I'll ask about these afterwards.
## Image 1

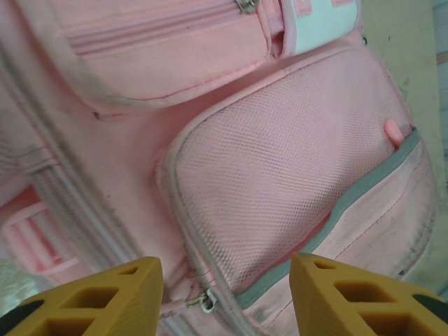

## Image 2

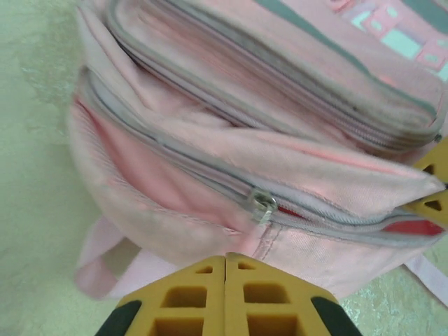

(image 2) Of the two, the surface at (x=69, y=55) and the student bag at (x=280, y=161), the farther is the surface at (x=69, y=55).
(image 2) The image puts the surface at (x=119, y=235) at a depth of 17.7 centimeters.
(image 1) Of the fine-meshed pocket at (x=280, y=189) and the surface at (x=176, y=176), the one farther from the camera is the fine-meshed pocket at (x=280, y=189).
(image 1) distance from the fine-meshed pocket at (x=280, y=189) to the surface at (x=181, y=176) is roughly 6.3 centimeters
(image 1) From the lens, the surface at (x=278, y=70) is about 17.2 centimeters away.
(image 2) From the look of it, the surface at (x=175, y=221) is 12.8 centimeters from the camera.
